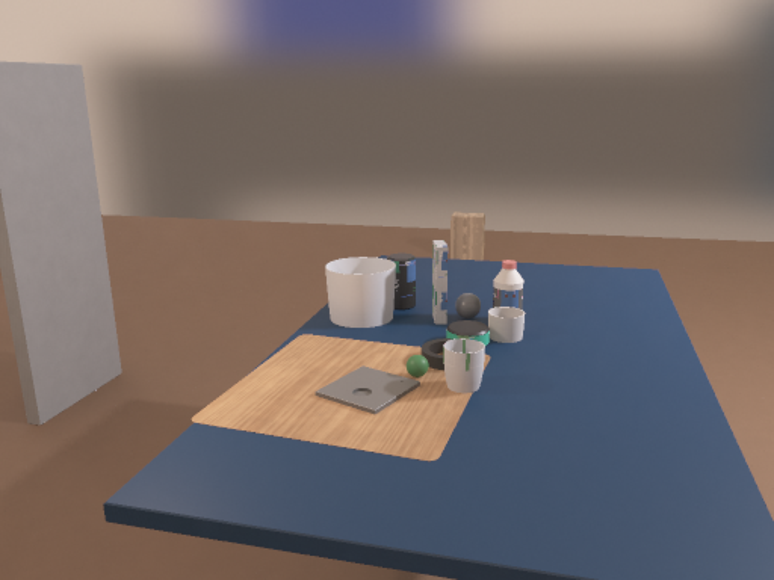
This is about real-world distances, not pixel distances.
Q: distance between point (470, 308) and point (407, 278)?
168 millimeters
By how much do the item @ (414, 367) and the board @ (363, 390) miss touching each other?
12 millimeters
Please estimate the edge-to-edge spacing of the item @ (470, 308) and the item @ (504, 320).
75 millimeters
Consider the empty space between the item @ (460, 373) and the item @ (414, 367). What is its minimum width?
37 millimeters
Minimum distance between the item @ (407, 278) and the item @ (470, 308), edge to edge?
109 millimeters
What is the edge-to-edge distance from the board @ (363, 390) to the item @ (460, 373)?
44 millimeters
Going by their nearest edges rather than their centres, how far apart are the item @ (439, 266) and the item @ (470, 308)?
24 millimeters
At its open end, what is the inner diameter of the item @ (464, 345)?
67 millimeters
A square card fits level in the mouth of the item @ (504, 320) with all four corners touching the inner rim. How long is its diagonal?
70 millimeters
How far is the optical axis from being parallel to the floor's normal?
73 deg
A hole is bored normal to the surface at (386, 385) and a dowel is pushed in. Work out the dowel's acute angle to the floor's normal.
0 deg
